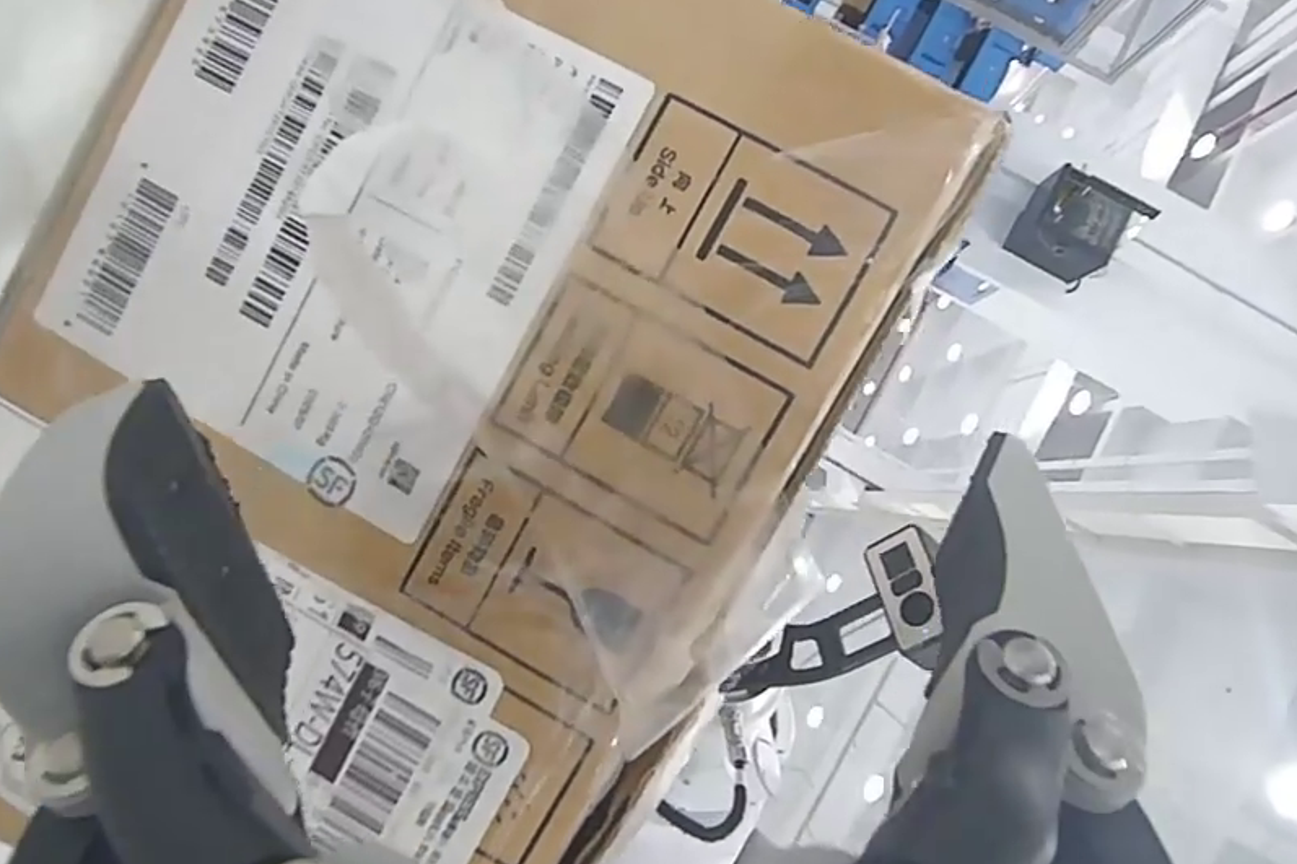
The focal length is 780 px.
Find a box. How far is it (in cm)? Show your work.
Pixel: (518, 244)
Edges: (39, 230), (731, 599)
Apparent span = sqrt((731 - 39)**2 + (599 - 230)**2) = 784 px
Physical span ~ 16.1 cm
Depth = focal length * physical span / apparent span = 780 * 16.1 / 784 = 16.0 cm
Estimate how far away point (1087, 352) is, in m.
4.88
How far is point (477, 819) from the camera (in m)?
0.15
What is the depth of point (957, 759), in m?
0.07
